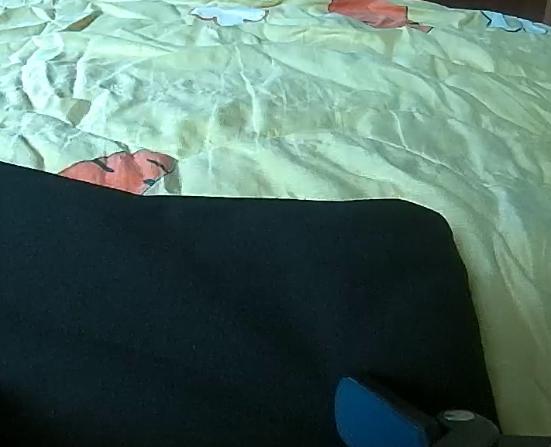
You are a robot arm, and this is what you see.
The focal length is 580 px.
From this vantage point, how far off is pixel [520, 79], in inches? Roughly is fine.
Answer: around 16in
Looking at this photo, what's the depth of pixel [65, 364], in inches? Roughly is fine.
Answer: around 5in
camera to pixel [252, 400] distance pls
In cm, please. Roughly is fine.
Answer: around 14cm
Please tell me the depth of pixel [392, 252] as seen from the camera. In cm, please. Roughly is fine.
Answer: around 17cm
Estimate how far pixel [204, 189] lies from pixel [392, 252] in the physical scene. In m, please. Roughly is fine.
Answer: around 0.10m
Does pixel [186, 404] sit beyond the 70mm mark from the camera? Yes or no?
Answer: yes
